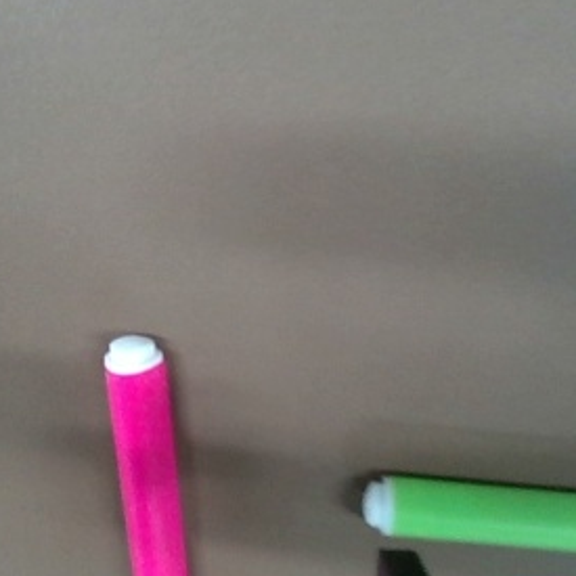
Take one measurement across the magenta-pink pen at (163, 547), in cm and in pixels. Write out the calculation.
Real size ~ 1.6 cm
Edge pixels: (128, 552), (186, 544)
Size in the image = sqrt((186 - 128)**2 + (552 - 544)**2) = 59 px
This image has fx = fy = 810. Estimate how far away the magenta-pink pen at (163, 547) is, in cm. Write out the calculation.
Distance = focal length * real size / size in the image = 810 * 1.6 / 59 = 22.0 cm
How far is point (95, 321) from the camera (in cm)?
21.4
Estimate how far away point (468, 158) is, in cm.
19.2
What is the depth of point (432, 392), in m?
0.211
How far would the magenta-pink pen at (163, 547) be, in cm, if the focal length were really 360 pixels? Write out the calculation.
Distance = focal length * real size / size in the image = 360 * 1.6 / 59 = 9.8 cm
